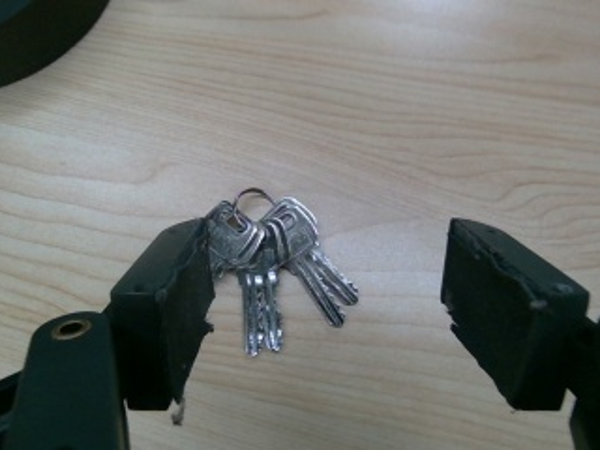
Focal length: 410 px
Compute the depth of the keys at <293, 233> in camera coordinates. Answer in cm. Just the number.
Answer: 16.8
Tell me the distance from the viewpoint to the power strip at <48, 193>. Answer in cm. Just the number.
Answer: no power strip in this image
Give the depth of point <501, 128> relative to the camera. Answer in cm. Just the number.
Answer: 18.4
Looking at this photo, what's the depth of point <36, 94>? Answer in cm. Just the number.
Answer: 19.0
